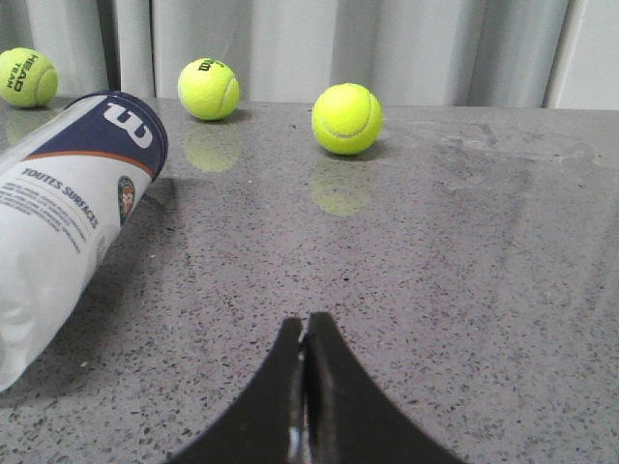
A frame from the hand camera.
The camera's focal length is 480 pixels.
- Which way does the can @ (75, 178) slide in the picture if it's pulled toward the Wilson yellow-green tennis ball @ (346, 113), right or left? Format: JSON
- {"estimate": "right"}
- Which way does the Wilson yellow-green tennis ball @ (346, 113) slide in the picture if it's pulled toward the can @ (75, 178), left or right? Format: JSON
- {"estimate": "left"}
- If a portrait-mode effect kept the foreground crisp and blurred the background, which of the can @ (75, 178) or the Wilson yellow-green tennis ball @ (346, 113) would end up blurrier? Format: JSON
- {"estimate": "the Wilson yellow-green tennis ball"}
